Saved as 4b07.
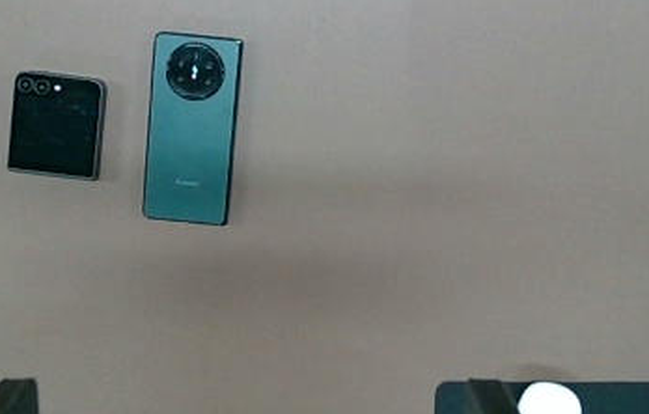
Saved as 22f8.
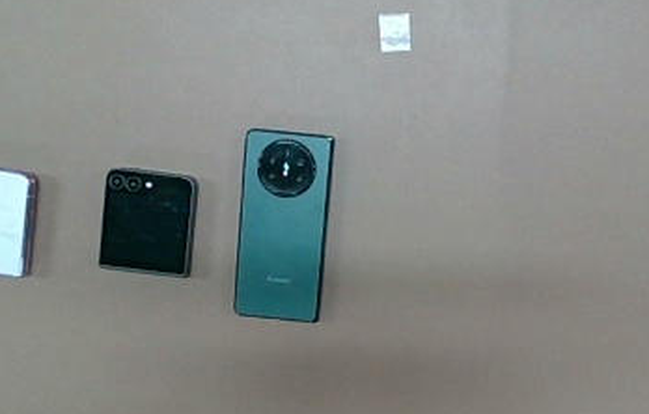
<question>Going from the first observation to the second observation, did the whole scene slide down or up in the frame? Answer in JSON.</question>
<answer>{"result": "down"}</answer>
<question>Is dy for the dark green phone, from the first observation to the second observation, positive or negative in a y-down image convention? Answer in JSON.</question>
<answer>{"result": "positive"}</answer>
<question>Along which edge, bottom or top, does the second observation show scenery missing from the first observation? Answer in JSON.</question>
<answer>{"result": "top"}</answer>
